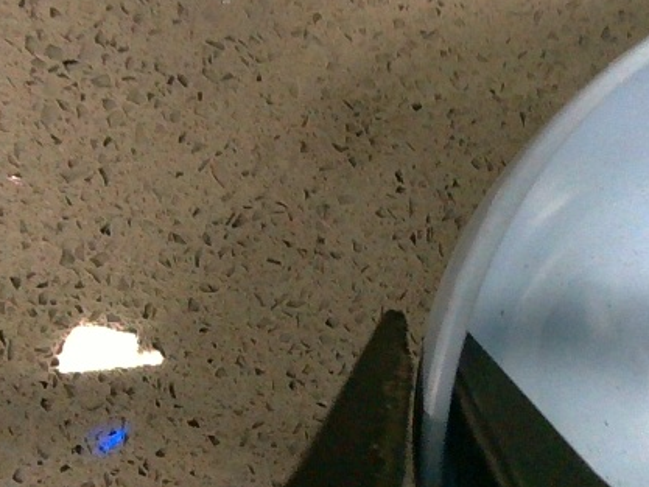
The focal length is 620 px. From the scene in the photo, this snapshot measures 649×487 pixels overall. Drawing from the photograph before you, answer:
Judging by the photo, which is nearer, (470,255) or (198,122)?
(470,255)

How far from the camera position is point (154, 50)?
4.70 inches

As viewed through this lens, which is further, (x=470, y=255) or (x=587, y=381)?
(x=587, y=381)

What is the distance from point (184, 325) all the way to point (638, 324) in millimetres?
92

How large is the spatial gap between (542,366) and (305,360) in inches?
1.86

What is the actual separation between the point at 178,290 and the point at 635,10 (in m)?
0.12

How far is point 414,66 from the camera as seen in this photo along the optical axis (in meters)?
0.13

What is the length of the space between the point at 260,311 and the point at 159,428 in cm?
2.9

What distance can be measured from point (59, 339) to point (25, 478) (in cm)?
2.6

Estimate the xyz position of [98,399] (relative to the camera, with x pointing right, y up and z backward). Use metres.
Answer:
(-0.042, -0.029, -0.120)

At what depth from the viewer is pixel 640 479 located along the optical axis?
0.416 feet

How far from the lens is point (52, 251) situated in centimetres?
11.7

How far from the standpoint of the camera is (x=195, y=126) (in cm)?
12.1

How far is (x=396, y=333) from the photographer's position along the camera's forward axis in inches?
3.58

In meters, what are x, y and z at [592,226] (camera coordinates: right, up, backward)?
(0.053, 0.003, -0.120)

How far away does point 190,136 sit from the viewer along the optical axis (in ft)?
0.40

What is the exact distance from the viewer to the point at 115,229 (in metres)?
0.12

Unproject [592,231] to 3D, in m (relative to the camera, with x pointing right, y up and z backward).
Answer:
(0.053, 0.002, -0.120)

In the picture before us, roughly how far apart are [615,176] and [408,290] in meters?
0.05

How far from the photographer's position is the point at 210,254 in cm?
12.2
